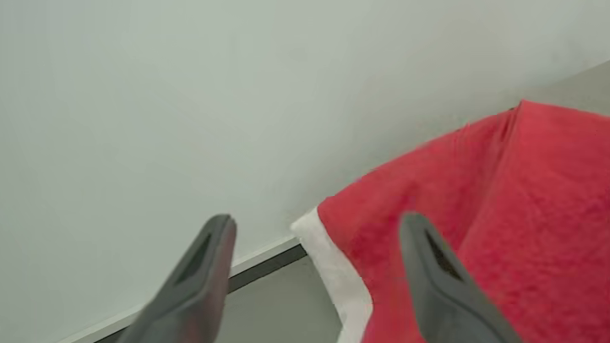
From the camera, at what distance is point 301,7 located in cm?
67.4

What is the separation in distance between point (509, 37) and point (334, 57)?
0.51 meters

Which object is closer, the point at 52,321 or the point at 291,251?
the point at 52,321

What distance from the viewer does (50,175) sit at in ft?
1.86

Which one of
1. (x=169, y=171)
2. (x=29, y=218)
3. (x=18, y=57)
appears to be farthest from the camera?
(x=169, y=171)

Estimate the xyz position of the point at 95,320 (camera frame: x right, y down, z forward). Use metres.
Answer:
(-0.356, 0.255, 0.685)

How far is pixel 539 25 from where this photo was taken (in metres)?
1.03

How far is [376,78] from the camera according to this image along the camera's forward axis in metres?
0.82

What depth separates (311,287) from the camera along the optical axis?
0.86m

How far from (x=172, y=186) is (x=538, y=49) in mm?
979

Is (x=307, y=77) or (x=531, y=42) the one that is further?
(x=531, y=42)

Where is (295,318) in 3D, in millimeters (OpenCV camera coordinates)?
(-18, 288, 794)

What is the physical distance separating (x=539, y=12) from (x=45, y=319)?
122.2 centimetres

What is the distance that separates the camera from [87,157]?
0.58 m

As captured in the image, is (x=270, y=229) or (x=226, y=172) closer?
(x=226, y=172)

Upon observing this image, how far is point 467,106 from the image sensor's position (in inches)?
39.86

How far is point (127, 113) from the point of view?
59.2cm

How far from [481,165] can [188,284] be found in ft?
0.55

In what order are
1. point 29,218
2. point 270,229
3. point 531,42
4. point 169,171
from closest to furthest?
1. point 29,218
2. point 169,171
3. point 270,229
4. point 531,42

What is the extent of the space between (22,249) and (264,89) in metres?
0.43

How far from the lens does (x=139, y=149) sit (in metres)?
0.62

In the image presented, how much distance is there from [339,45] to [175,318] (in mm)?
716

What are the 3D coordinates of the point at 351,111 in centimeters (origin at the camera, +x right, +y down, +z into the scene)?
(9.3, -11.6, 81.6)
